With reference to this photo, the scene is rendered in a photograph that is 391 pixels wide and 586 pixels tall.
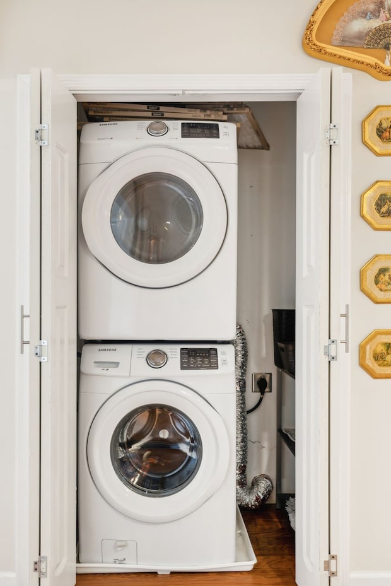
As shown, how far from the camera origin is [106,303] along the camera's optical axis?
1949 mm

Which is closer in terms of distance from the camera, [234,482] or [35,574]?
[35,574]

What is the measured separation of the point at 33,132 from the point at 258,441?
191 cm

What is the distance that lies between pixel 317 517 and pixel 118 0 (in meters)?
2.02

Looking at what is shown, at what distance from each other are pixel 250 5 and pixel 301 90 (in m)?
0.38

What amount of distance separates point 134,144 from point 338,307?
105cm

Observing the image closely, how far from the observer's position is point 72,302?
184 centimetres

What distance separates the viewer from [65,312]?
1.75m

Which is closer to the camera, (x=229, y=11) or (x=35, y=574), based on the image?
(x=35, y=574)

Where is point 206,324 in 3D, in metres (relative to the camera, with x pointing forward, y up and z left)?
(1.95, -0.13, -0.05)

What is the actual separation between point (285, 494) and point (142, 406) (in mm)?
1046

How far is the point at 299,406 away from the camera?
1.81 m

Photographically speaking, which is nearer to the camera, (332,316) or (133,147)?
(332,316)

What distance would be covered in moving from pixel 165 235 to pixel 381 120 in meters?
0.96

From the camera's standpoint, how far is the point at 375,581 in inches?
72.8

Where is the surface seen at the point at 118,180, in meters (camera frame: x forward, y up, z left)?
(1.92, 0.46, 0.31)

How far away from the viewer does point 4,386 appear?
1871 millimetres

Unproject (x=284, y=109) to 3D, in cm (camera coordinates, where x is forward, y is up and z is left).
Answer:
(259, 100, -49)

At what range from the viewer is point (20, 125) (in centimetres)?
184

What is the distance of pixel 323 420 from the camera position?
158 centimetres

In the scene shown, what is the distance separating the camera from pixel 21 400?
1.86 meters
